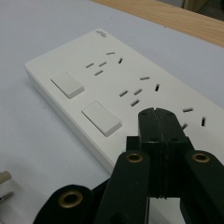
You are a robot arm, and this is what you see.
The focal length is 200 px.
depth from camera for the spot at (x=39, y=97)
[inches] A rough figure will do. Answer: 8
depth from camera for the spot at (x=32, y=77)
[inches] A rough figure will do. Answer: 7
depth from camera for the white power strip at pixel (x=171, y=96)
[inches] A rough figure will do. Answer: 6
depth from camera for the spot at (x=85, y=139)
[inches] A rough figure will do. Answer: 6
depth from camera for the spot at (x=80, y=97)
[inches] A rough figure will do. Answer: 6
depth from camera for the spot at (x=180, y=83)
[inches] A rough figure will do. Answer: 6
